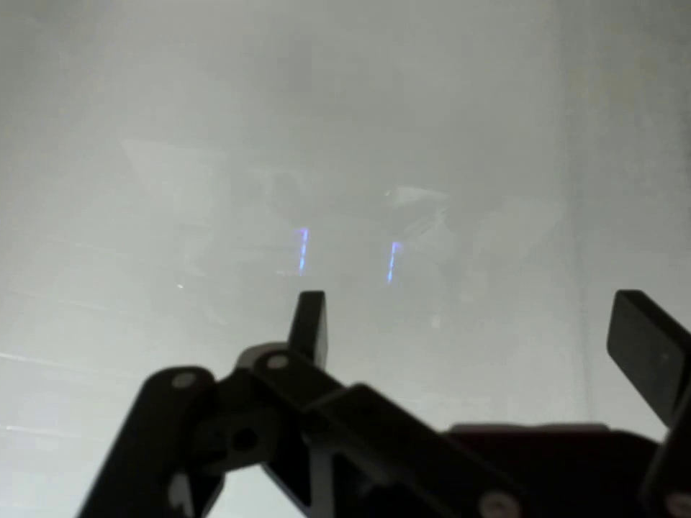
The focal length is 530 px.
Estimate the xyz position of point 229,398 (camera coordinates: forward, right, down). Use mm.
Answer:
(113, -24, 29)

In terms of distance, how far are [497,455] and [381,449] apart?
0.021 meters

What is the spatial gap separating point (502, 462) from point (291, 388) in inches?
1.66

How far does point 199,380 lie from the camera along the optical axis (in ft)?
0.360

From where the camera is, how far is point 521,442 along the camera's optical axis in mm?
92

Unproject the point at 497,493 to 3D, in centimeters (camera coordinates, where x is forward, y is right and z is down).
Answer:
(7.0, 2.0, 3.2)

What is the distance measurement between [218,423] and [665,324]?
111mm

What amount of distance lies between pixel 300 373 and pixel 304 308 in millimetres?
34

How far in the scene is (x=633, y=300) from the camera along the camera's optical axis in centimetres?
14.6

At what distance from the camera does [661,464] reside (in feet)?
0.246

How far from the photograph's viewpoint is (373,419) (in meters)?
0.090

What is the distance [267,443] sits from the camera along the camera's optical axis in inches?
4.61

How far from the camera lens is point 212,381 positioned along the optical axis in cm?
11.2

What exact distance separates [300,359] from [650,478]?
0.226ft

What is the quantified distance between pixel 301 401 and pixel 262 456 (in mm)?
25

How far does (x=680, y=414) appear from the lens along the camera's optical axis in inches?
3.50

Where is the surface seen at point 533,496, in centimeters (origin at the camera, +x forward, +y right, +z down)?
(7.2, 2.6, 3.3)

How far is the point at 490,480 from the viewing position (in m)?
0.073
